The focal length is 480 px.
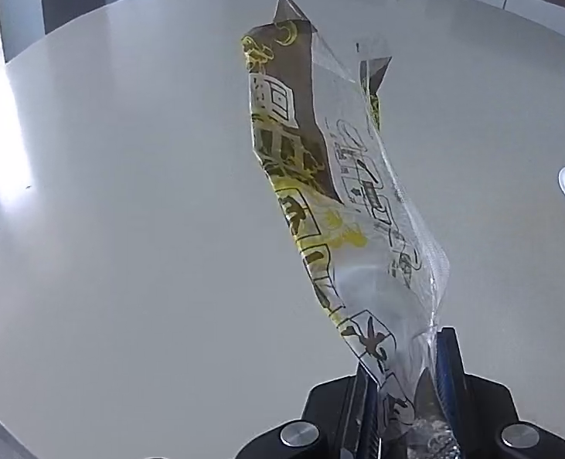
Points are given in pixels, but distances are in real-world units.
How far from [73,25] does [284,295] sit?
1.617ft

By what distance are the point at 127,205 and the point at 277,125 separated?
0.621 ft

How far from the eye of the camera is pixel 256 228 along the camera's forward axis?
0.263 meters

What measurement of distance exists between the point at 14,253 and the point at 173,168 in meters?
0.117

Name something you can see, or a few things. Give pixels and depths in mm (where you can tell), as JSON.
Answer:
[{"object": "clear plastic wrapper", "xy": [340, 201]}, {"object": "round white table", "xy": [108, 216], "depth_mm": 270}]

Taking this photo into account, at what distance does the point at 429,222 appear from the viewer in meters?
0.265

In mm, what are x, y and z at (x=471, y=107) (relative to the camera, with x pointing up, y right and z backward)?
(106, 158, -373)

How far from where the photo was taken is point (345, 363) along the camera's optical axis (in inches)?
7.89

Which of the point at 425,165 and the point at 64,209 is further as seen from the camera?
the point at 425,165

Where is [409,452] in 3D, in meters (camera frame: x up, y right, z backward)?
(-0.047, 0.024, -0.089)

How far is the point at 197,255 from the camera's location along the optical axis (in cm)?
24.8

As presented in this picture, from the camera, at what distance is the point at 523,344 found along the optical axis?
20.1cm

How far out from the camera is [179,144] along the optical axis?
0.324m

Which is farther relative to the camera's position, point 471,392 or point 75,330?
point 75,330

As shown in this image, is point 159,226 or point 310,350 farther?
point 159,226

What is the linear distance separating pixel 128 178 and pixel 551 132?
336 millimetres

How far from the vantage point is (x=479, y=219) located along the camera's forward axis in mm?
268

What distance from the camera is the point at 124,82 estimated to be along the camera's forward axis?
1.301 feet
